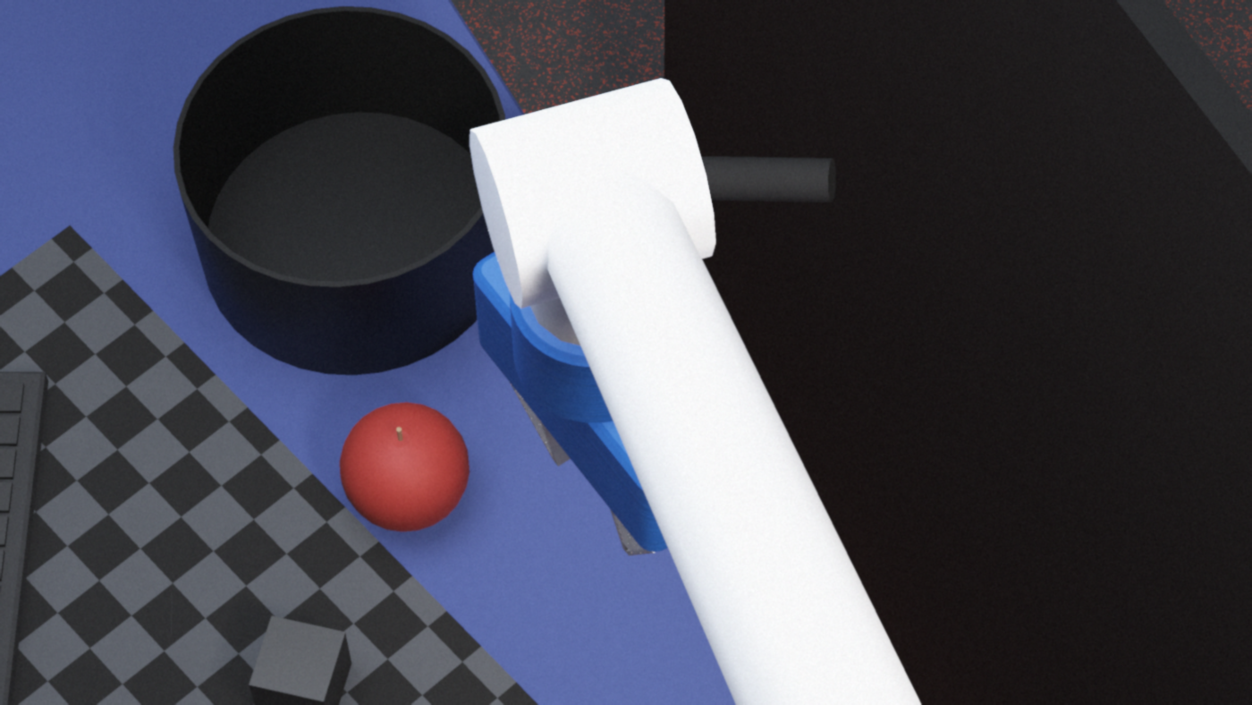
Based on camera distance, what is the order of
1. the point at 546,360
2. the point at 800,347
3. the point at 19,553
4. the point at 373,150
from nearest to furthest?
the point at 546,360, the point at 19,553, the point at 373,150, the point at 800,347

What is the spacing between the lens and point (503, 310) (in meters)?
1.269

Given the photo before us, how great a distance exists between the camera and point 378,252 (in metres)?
1.668

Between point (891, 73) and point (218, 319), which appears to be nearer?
point (218, 319)

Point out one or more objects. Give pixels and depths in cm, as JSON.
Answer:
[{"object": "pot", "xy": [363, 187], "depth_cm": 168.8}]

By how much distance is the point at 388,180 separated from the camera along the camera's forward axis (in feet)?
5.545

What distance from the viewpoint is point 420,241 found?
167.1 cm

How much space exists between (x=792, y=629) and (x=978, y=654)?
4.351 ft

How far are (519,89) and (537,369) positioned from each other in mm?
1598

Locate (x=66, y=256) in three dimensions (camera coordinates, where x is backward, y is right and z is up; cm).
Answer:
(-167.2, -29.8, 5.1)

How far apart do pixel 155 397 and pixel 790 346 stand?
0.799 meters

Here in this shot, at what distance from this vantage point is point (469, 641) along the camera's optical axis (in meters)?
1.560

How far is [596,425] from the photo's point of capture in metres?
1.243

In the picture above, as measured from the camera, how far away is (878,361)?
2.165 m

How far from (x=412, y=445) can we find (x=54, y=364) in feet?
0.716

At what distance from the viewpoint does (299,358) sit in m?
1.628

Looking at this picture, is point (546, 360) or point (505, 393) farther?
point (505, 393)

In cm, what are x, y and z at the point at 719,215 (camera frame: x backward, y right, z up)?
(-235.6, 7.0, 10.3)
